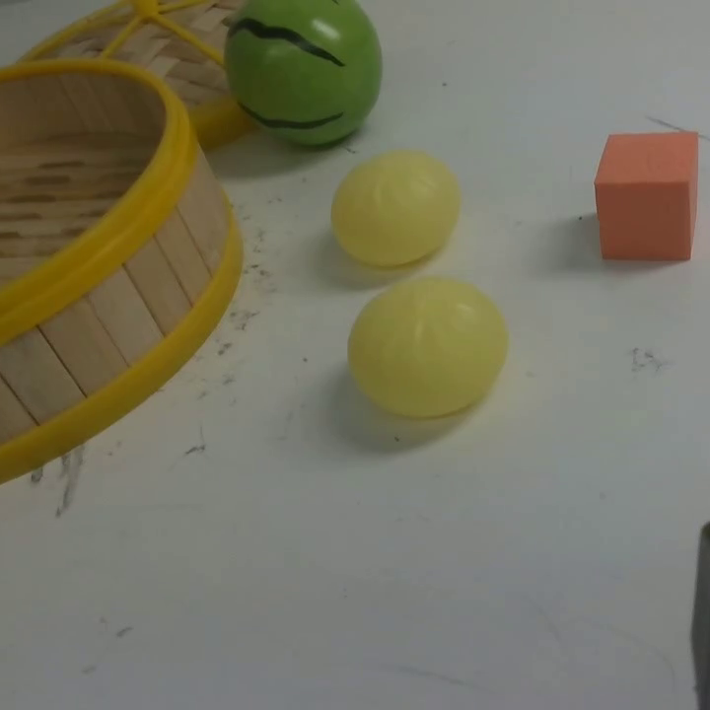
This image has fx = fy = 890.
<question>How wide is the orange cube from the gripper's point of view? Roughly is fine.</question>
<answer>4cm</answer>
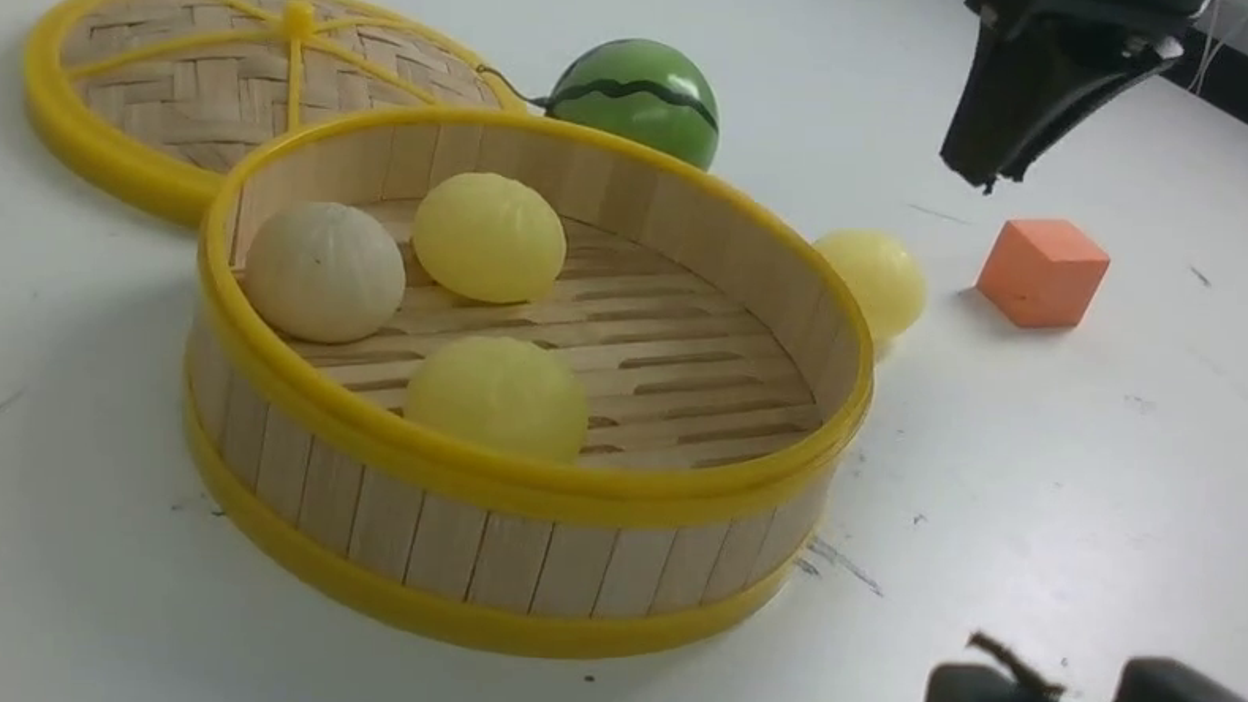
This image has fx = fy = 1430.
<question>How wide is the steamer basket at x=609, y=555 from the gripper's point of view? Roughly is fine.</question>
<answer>19cm</answer>
